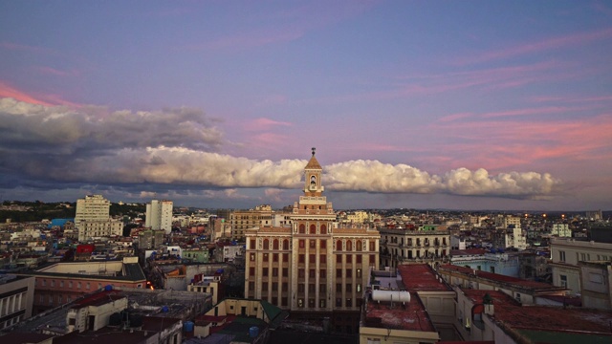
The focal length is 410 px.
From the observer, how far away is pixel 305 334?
42.3 metres

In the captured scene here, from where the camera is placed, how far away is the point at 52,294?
56312 mm

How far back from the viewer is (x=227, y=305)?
46.9 m

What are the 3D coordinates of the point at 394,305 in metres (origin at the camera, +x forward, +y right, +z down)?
(27.17, 5.82, 8.78)

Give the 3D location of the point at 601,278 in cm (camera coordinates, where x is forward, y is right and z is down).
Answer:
(2600, 1857, 671)

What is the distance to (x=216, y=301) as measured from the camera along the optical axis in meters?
51.7

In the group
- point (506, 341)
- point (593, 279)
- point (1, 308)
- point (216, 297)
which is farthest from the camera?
point (216, 297)

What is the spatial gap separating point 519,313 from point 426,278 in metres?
15.2

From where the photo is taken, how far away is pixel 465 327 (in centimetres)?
2611

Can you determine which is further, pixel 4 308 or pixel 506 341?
pixel 4 308

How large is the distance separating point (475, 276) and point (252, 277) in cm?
3514

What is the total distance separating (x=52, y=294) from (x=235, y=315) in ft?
95.0

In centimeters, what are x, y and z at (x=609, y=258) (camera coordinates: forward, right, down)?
(3888, 2858, 815)

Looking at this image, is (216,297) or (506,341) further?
(216,297)

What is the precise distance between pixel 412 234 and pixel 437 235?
479 centimetres

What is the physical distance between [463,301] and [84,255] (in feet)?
236

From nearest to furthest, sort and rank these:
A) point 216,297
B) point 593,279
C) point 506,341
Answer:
1. point 506,341
2. point 593,279
3. point 216,297

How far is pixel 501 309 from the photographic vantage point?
23.7 meters

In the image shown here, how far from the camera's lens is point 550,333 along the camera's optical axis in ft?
56.0

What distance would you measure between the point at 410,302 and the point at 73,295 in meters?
48.1

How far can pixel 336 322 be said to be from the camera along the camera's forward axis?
62.7m

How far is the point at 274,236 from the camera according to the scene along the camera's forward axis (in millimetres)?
65562

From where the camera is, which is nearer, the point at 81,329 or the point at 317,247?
the point at 81,329
